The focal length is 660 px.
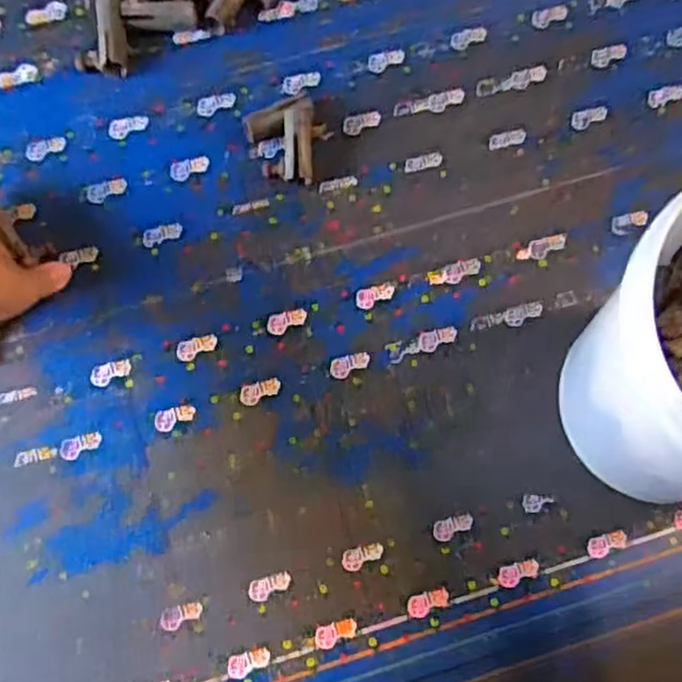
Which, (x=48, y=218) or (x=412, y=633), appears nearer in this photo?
(x=412, y=633)

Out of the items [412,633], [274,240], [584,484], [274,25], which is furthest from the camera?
[274,25]

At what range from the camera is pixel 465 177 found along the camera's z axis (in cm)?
61.7

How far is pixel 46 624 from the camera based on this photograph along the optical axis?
46.8 cm

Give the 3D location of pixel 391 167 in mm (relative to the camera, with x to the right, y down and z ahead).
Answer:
(44, -137, 622)

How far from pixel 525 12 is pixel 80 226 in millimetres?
442

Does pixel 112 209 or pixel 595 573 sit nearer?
pixel 595 573

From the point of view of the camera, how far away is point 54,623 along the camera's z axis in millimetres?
470

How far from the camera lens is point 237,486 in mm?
514

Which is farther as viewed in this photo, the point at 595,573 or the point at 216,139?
the point at 216,139

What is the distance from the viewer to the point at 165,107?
0.638m

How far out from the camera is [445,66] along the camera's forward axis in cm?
66.4

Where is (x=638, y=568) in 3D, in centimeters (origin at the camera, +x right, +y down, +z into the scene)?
(24.2, 18.5, 50.5)

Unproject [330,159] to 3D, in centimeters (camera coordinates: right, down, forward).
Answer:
(-0.8, -14.3, 62.1)

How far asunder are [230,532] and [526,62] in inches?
19.38

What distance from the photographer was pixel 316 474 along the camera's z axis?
1.702ft

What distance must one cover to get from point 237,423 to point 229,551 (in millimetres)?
104

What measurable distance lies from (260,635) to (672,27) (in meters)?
0.652

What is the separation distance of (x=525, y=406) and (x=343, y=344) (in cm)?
15.8

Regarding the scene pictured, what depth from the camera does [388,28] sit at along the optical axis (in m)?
0.676

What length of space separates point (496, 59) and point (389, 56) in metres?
0.096

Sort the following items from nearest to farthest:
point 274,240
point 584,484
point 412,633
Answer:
point 412,633, point 584,484, point 274,240

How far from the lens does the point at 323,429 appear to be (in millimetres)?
534
